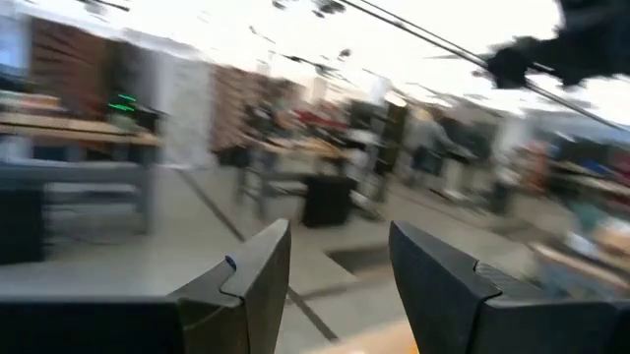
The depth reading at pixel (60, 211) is 2.5m.
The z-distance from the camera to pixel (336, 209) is 3.5m.
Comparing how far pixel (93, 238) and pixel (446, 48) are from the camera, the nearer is pixel (93, 238).
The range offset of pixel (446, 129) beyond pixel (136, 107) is 2.4m.
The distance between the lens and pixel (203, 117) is 4.3m.
